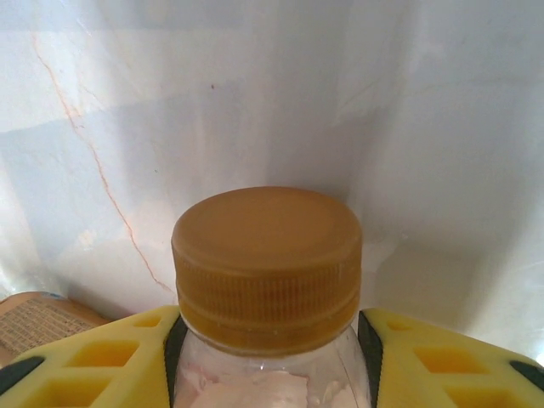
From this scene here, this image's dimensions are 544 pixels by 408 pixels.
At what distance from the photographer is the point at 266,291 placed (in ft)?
0.206

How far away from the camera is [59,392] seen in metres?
0.061

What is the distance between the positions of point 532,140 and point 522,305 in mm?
38

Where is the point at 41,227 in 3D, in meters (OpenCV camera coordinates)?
(-0.130, 0.013, 0.187)

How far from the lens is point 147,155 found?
117 mm

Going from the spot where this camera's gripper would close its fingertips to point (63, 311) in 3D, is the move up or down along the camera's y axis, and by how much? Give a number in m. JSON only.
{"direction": "down", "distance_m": 0.025}

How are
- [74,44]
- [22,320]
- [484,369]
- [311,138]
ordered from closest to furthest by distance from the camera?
[484,369], [311,138], [74,44], [22,320]

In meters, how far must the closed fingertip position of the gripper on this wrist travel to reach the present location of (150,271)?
0.078

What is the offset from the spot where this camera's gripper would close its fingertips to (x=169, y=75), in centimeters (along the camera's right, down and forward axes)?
(-3.1, -7.1, 0.3)

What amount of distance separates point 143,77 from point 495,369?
114 millimetres

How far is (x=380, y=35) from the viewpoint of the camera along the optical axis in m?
0.067

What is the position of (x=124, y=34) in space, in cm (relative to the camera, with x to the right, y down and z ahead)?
(-4.4, -5.1, 9.9)

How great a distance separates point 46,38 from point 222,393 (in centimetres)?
13.0

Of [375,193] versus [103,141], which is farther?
[103,141]

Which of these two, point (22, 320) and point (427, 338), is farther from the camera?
point (22, 320)

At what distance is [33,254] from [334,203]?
0.696ft

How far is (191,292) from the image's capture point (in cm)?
6.9

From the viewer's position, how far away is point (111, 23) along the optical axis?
100 mm

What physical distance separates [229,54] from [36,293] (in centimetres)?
19.2

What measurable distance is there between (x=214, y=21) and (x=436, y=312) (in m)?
0.094

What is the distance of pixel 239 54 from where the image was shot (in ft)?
0.274

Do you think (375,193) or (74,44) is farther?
(74,44)

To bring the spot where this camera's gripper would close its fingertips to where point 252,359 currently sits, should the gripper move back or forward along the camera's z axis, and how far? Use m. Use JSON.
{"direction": "back", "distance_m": 0.023}

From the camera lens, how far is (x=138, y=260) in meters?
0.149

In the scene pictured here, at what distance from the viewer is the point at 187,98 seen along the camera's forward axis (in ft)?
0.320

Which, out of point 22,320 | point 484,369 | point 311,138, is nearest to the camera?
point 484,369

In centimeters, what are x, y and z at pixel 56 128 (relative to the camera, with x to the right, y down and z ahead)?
(-8.9, -3.1, 13.8)
